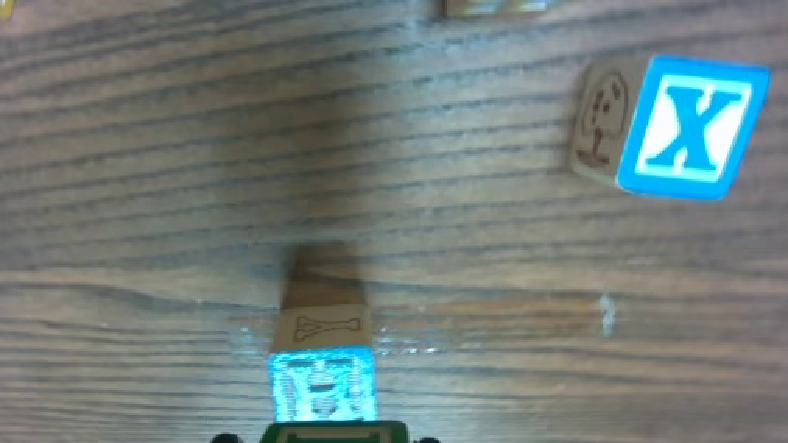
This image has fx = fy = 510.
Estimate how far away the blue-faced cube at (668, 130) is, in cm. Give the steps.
Physical span ≈ 3.2 cm
Edge pixels: (661, 195), (676, 57)
Span in the image = √((676 − 661)² + (195 − 57)²) = 139 px
Depth = focal length × physical span / span in the image = 510 × 3.2 / 139 = 11.7 cm
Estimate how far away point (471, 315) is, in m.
0.171
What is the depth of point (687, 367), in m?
0.179
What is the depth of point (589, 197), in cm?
15.7
